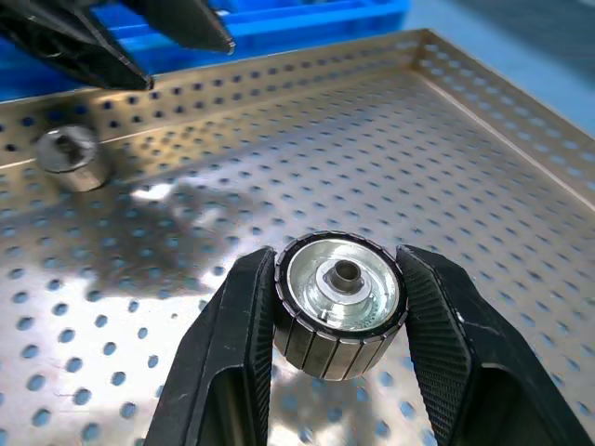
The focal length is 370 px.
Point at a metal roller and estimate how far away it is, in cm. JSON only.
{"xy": [341, 302], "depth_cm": 8.3}
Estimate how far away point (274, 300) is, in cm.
8.8
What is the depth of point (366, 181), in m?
0.255
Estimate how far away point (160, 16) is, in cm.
18.5
